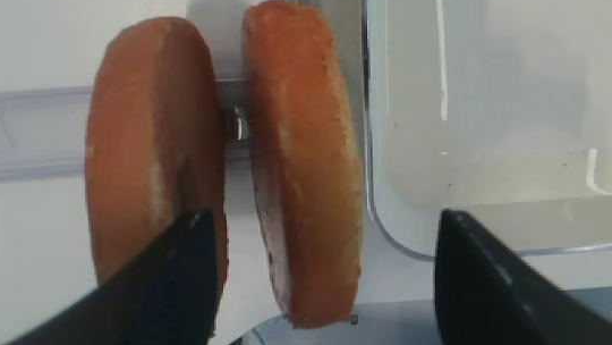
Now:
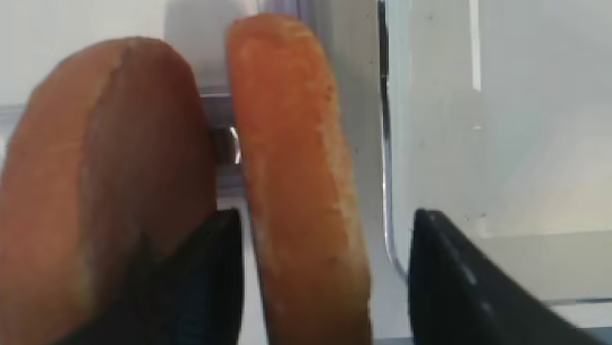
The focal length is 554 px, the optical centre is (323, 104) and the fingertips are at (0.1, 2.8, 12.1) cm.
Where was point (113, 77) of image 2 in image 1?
[167, 38]
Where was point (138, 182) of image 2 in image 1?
[183, 118]
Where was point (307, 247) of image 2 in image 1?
[317, 142]
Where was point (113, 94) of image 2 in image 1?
[168, 50]
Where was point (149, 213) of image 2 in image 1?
[188, 146]
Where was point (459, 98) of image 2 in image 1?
[429, 87]
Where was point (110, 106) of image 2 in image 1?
[166, 57]
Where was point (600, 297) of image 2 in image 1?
[545, 249]
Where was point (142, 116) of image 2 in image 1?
[184, 72]
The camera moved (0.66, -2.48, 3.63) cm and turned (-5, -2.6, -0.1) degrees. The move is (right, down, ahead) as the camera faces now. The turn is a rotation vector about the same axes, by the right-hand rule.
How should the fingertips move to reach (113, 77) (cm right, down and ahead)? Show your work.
Match in image 1: (167, 38)
Lens distortion: small
Without the rotation = (167, 38) rotated by (5, 2.6, 0.1) degrees = (192, -11)
Shift in y = -11 − 77 = -88 px
Pixels from centre = -11 − 104 = -115 px
Depth = (focal length × move down − pixels from centre × move ahead) / shift = (554 × (-2.48) − (-115) × 3.63) / (-88) = (-1373.92 − (-417.45)) / (-88) = -956.47 / (-88) = 10.9 cm
Right of the camera = (x − centre x) × depth / focal length = (113 − 323) × 10.9 / 554 = -4.1 cm
Down from the camera = (y − centre y) × depth / focal length = (77 − 104) × 10.9 / 554 = -0.5 cm
Offset = (right, down, depth) − fingertips = (-4.1, -0.5, 10.9) − (0.1, 2.8, 12.1) = (-4.2, -3.3, -1.2) cm
Would closing now pinch that exact spot? no
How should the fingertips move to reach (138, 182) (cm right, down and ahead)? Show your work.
Match in image 1: (183, 118)
Lens distortion: small
Without the rotation = (183, 118) rotated by (5, 2.6, 0.1) degrees = (209, 69)
Shift in y = 69 − 182 = -113 px
Pixels from centre = 69 − 104 = -35 px
Depth = (focal length × move down − pixels from centre × move ahead) / shift = (554 × (-2.48) − (-35) × 3.63) / (-113) = (-1373.92 − (-127.05)) / (-113) = -1246.87 / (-113) = 11.0 cm
Right of the camera = (x − centre x) × depth / focal length = (138 − 323) × 11.0 / 554 = -3.7 cm
Down from the camera = (y − centre y) × depth / focal length = (182 − 104) × 11.0 / 554 = 1.5 cm
Offset = (right, down, depth) − fingertips = (-3.7, 1.5, 11.0) − (0.1, 2.8, 12.1) = (-3.8, -1.3, -1.1) cm
Would closing now pinch that exact spot? maybe
